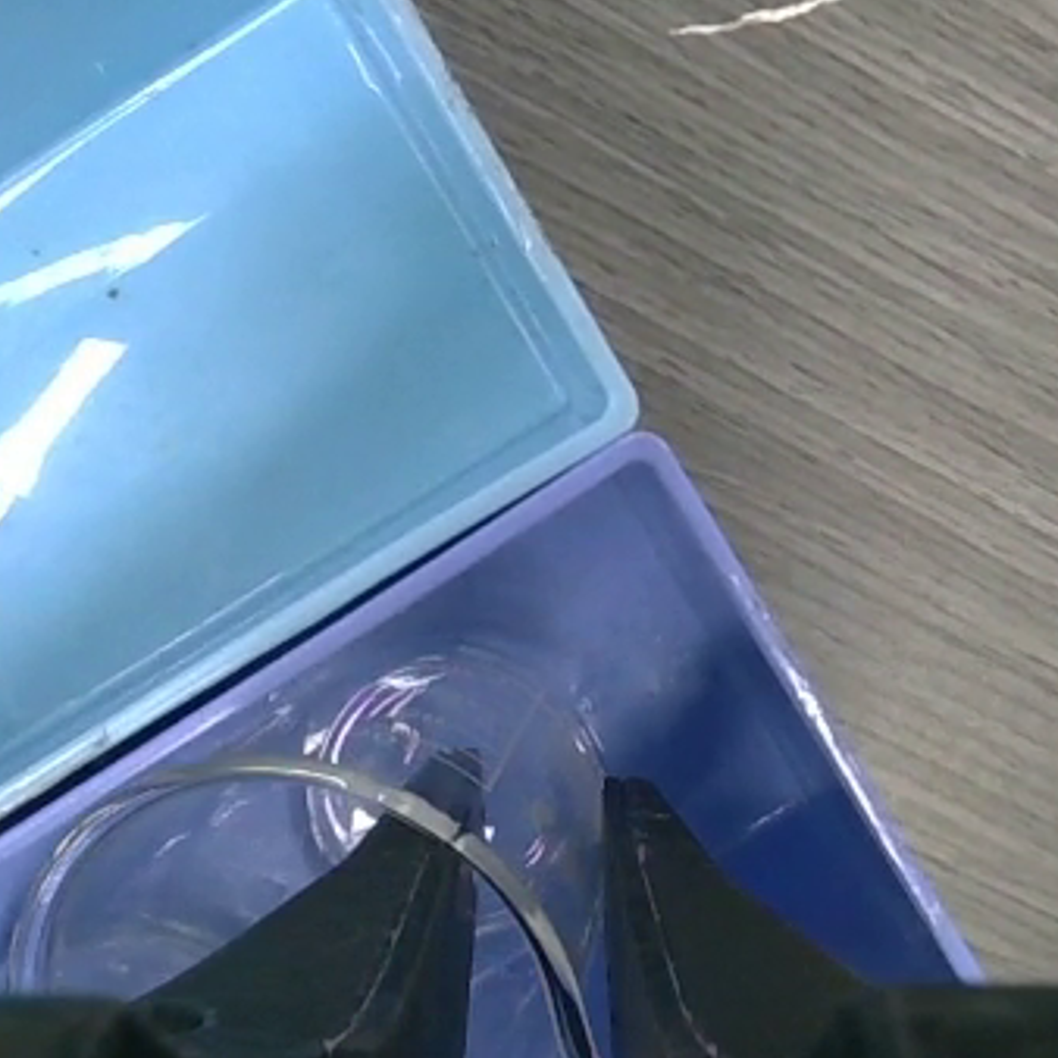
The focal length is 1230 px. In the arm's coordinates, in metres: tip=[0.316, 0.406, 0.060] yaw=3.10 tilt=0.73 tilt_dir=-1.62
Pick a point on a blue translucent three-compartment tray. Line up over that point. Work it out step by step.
Blue translucent three-compartment tray: at (493, 336)
Where the gripper would land: (537, 761)
Offset right in the picture ≈ -0.007 m
Offset up in the picture ≈ 0.060 m
Picture right, in the arm's axes = (cos(yaw), sin(yaw)) = (cos(3.10), sin(3.10)) = (-0.999, 0.042)
Picture up, in the arm's axes = (-sin(yaw), cos(yaw)) = (-0.042, -0.999)
Move = offset right * picture right + offset up * picture up = -0.007 * (-0.999, 0.042) + 0.060 * (-0.042, -0.999) = (0.004, -0.060) m
New position = tip + move = (0.316, 0.406) + (0.004, -0.060) = (0.320, 0.346) m
Distance to move = sqrt(0.004^2 + (-0.060)^2) = 0.060 m
Lined up to begin with (within 0.02 m)? 0.060 >= 0.02, so no
